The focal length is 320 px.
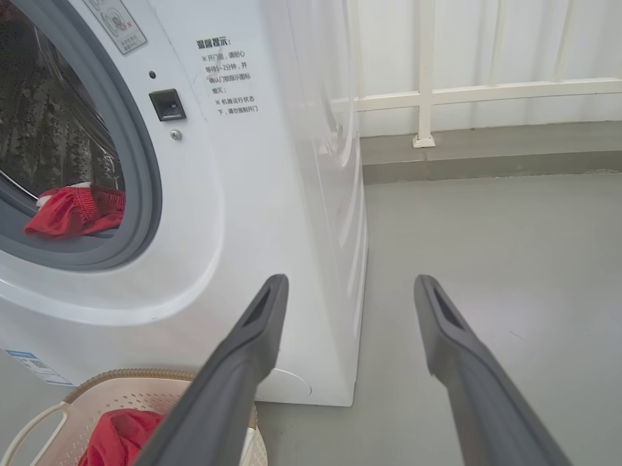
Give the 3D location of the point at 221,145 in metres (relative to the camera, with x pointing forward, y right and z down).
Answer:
(0.240, -0.065, -0.064)

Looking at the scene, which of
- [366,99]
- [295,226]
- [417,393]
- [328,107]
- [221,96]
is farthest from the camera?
[366,99]

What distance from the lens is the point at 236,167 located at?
9.78 inches

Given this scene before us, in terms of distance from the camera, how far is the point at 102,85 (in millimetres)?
247

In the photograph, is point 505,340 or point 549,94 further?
point 549,94

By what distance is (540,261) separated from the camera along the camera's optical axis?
635 mm

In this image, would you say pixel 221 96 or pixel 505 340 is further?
pixel 505 340

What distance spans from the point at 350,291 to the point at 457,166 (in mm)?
664

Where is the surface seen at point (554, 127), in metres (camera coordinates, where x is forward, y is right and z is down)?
(0.961, 0.802, -0.349)

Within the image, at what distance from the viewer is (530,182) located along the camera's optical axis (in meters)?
0.86

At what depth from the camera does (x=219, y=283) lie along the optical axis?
337 millimetres

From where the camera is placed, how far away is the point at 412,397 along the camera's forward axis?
1.567 feet

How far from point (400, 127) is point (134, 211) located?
3.094ft

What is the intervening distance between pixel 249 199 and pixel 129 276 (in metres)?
0.22

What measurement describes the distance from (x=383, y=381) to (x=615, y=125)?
1.10m

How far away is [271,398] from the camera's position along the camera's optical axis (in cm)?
49.0

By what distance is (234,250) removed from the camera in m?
0.30

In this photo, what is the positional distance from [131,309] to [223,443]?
42.8cm

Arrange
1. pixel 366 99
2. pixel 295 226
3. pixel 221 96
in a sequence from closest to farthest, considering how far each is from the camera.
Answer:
pixel 221 96
pixel 295 226
pixel 366 99

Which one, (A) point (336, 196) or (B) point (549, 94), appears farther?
(B) point (549, 94)

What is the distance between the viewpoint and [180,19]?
19.4 centimetres

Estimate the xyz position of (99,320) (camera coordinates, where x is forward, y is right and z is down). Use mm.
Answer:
(437, -276, 116)

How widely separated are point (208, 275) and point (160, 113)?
0.16 m
